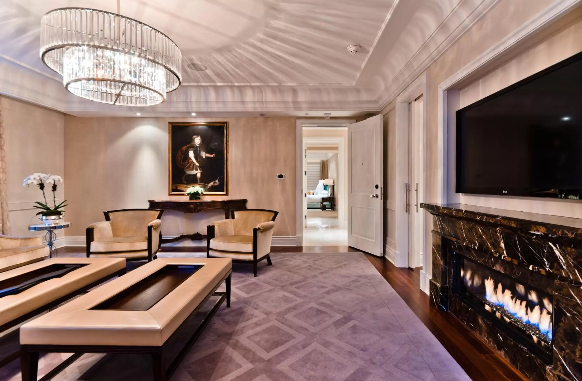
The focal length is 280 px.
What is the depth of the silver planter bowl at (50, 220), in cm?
355.9
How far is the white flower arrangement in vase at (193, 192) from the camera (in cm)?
503.1
